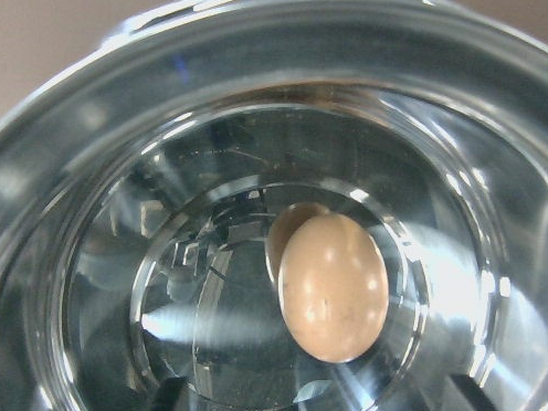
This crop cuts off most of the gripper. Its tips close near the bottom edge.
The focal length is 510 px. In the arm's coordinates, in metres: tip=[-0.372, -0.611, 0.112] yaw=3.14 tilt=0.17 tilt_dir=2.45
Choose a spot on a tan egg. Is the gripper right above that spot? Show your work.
Tan egg: pixel (334, 287)
Spot straight below the gripper: (293, 339)
Gap right in the image ≈ 0.016 m
Gap up in the image ≈ 0.021 m
Image right, in the arm's axes = (cos(yaw), sin(yaw)) = (cos(3.14), sin(3.14)) = (-1.000, 0.002)
Image up, in the arm's axes = (-sin(yaw), cos(yaw)) = (-0.002, -1.000)
Move = gap right × image right + gap up × image up = 0.016 × (-1.000, 0.002) + 0.021 × (-0.002, -1.000) = (-0.016, -0.021) m
New position = tip + move = (-0.372, -0.611) + (-0.016, -0.021) = (-0.388, -0.632) m
Distance to move = √((-0.016)² + (-0.021)²) = 0.026 m
Lined up (within 0.02 m)? 0.026 ≥ 0.02, so no
